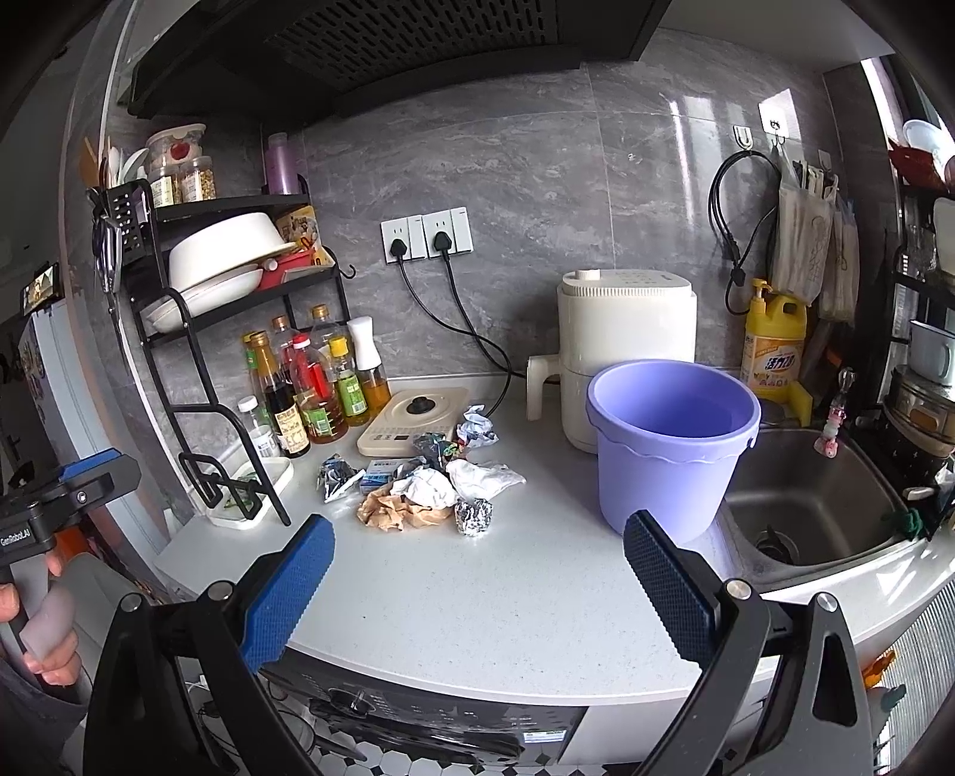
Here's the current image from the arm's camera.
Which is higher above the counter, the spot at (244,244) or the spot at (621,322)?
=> It's the spot at (244,244).
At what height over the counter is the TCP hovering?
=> The tips are 246 mm up.
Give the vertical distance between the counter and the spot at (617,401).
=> It's 125 mm up.
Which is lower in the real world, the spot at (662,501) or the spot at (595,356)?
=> It's the spot at (662,501).
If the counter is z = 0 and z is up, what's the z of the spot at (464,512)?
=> It's 36 mm up.
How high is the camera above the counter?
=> It's 338 mm up.
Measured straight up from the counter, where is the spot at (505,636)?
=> It's 0 mm up.
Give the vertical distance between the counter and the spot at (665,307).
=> Its height is 230 mm.
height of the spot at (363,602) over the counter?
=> It's 0 mm up.
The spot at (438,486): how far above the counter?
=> It's 47 mm up.
